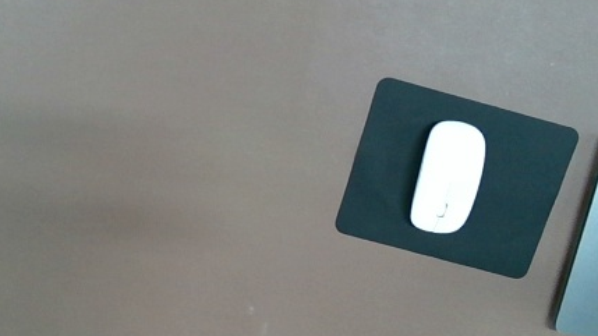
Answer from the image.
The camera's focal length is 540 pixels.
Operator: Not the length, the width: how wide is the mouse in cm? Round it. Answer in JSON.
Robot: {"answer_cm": 6}
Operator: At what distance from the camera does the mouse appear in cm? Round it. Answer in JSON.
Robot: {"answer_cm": 52}
